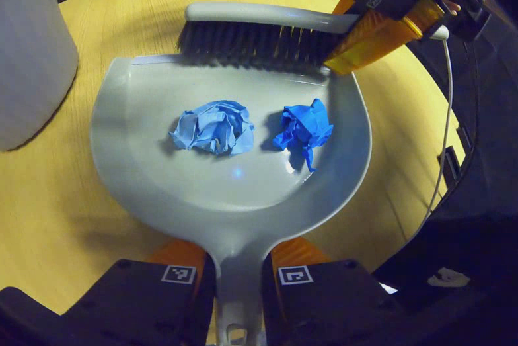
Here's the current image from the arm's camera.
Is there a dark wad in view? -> yes
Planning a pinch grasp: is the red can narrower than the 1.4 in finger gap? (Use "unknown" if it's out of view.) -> unknown
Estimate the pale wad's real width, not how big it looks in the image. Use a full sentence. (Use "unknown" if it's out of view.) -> From the image, the width of the pale wad is estimated at 2.4 in.
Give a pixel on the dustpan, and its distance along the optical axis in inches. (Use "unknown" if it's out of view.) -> [230, 183], 5.9 in
